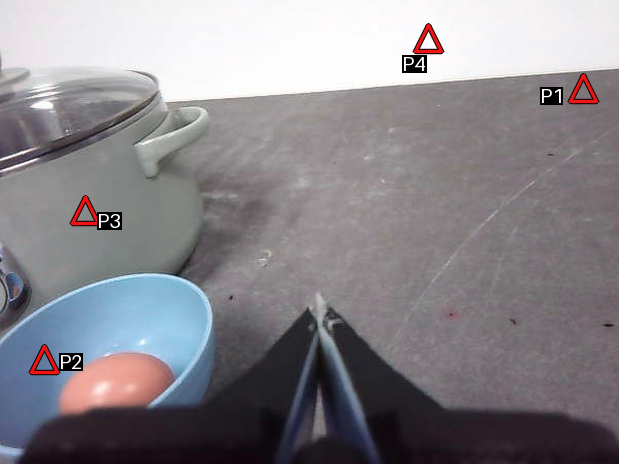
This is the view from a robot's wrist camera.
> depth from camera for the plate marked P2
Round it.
About 0.27 meters
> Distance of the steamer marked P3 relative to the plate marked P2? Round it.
About 0.09 meters
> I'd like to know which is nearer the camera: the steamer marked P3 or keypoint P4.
The steamer marked P3
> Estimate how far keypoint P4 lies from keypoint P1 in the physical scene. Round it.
About 0.23 meters
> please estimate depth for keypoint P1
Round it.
About 0.61 meters
